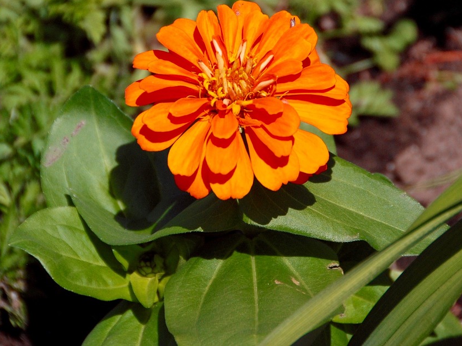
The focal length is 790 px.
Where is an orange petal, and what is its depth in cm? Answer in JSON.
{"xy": [322, 112], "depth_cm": 21.1}
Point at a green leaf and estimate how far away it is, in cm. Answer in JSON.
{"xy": [336, 206], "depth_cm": 22.0}
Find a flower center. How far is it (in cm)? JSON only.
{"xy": [236, 78], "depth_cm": 21.2}
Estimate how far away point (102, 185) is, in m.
0.247
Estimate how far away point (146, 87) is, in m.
0.201
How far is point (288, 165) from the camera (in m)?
0.198
